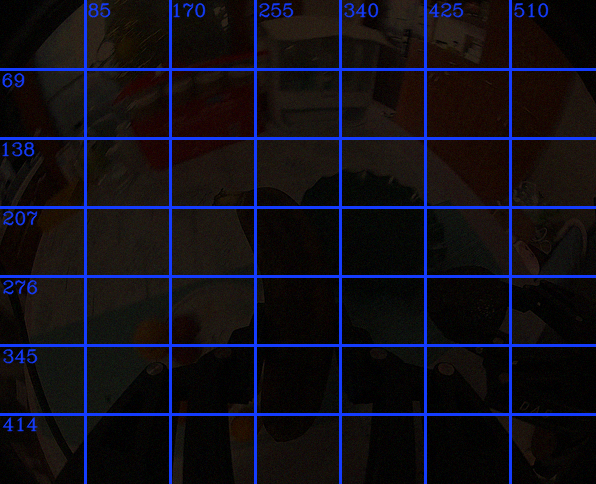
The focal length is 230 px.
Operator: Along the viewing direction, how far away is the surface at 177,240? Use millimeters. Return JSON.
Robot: {"answer_mm": 338}
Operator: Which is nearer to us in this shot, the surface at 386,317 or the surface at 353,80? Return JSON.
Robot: {"answer": "surface at 386,317"}
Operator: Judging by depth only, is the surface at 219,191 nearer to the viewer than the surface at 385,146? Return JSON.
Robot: {"answer": true}
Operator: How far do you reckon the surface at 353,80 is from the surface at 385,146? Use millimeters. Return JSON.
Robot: {"answer_mm": 185}
